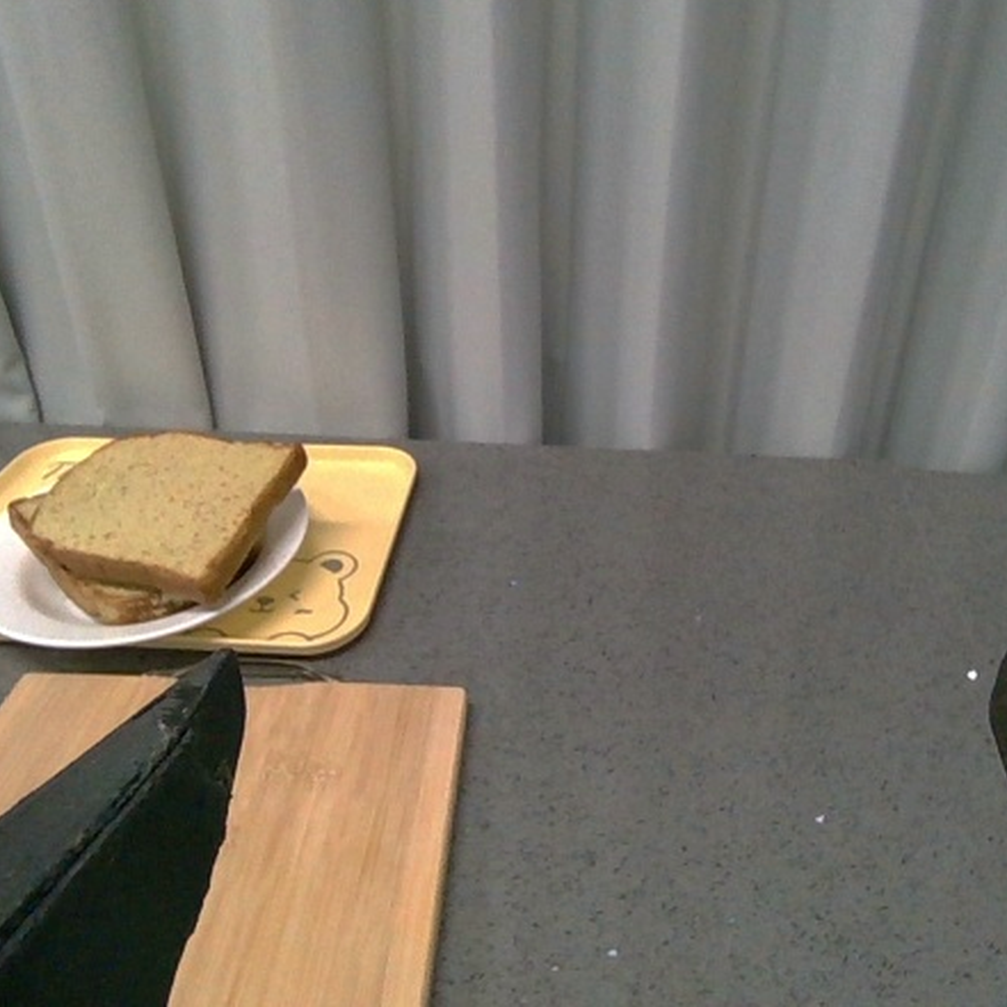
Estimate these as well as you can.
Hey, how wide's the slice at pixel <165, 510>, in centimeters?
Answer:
13.3cm
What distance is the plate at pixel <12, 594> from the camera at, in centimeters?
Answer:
52.0cm
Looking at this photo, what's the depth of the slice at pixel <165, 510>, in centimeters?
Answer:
51.6cm
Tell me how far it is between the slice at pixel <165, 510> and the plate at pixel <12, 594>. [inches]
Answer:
4.1in
